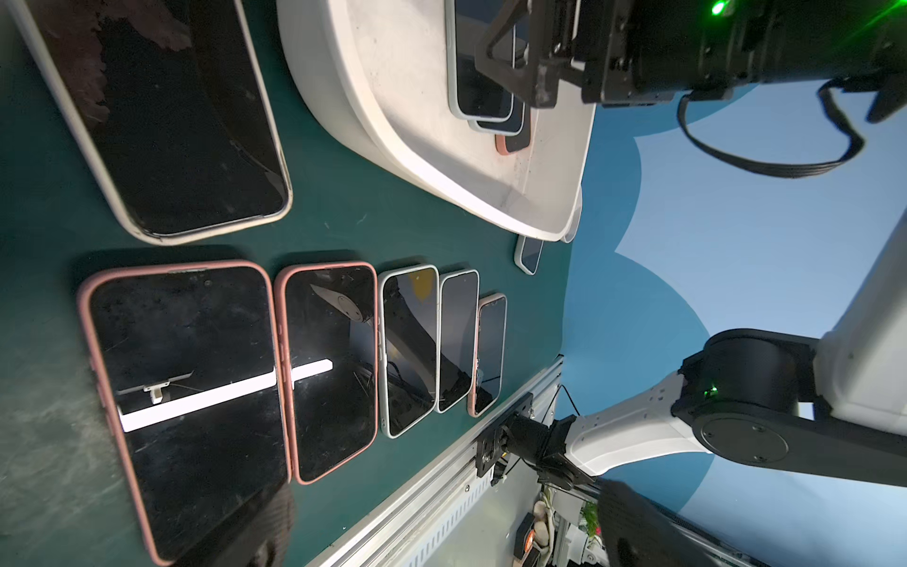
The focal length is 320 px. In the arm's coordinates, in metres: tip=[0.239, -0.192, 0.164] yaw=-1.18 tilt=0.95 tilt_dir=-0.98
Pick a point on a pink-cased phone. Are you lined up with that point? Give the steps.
Pink-cased phone: pixel (149, 270)
Going straight down, the gripper lands at: (236, 355)
Gap right in the image ≈ -0.026 m
Gap up in the image ≈ 0.049 m
Image right, in the arm's axes = (cos(yaw), sin(yaw)) = (cos(-1.18), sin(-1.18)) = (0.381, -0.925)
Image up, in the arm's axes = (-sin(yaw), cos(yaw)) = (0.925, 0.381)
Move = gap right × image right + gap up × image up = -0.026 × (0.381, -0.925) + 0.049 × (0.925, 0.381) = (0.035, 0.043) m
Target = tip + move = (0.239, -0.192) + (0.035, 0.043) = (0.274, -0.149) m
Length of the move = √(0.035² + 0.043²) = 0.055 m
Lined up (within 0.02 m)? 0.055 ≥ 0.02, so no
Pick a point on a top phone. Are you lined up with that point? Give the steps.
Top phone: pixel (149, 69)
Going straight down, the gripper lands at: (236, 355)
Gap right in the image ≈ -0.010 m
Gap up in the image ≈ 0.124 m
Image right, in the arm's axes = (cos(yaw), sin(yaw)) = (cos(-1.18), sin(-1.18)) = (0.381, -0.925)
Image up, in the arm's axes = (-sin(yaw), cos(yaw)) = (0.925, 0.381)
Move = gap right × image right + gap up × image up = -0.010 × (0.381, -0.925) + 0.124 × (0.925, 0.381) = (0.111, 0.056) m
Target = tip + move = (0.239, -0.192) + (0.111, 0.056) = (0.350, -0.136) m
Length of the move = √(0.111² + 0.056²) = 0.124 m
Lined up (within 0.02 m)? 0.124 ≥ 0.02, so no
